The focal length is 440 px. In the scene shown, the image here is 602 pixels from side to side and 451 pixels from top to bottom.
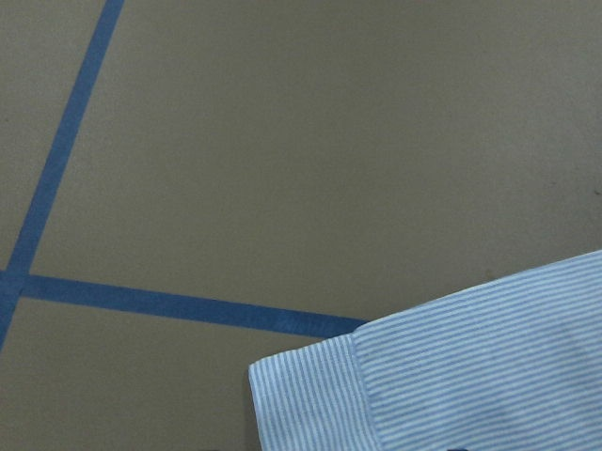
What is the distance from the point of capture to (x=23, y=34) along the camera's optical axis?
23.1cm

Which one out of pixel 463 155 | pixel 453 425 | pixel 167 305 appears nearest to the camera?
pixel 453 425

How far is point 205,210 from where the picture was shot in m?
0.198

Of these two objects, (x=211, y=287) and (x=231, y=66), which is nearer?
(x=211, y=287)

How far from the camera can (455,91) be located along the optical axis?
224mm

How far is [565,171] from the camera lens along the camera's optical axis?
0.687 feet

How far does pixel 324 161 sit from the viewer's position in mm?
208

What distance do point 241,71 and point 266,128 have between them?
0.119 feet

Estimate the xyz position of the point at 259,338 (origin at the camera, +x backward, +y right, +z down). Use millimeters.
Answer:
(-179, -17, 45)

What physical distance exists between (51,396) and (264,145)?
0.139 meters

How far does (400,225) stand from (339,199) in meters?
0.030

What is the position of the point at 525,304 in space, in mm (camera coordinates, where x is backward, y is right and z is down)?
(-180, 92, 32)

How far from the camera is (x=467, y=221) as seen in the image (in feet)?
0.655

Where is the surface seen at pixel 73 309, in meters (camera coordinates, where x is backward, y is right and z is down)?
(-0.182, -0.095, 0.034)

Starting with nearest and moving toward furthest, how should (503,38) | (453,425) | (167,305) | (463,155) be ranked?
(453,425) → (167,305) → (463,155) → (503,38)

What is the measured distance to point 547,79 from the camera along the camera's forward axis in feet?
0.749

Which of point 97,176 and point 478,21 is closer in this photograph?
point 97,176

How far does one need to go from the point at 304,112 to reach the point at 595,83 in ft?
0.507

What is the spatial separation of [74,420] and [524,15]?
296mm

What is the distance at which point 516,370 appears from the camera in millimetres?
170

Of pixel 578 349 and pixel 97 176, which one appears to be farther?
pixel 97 176

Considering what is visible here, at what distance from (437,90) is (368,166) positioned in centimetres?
5.8

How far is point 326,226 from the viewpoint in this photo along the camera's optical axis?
19.7cm
